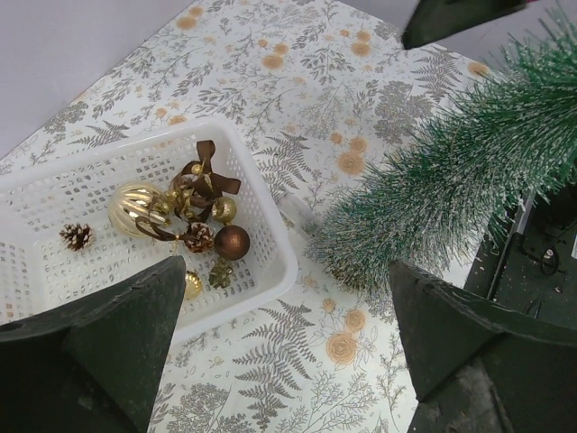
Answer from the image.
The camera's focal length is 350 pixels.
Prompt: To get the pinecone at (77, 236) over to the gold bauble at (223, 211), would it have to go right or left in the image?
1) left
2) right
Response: 2)

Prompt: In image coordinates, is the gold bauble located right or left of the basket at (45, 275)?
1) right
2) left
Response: 1)

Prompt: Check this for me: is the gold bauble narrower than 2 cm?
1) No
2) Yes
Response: 1)

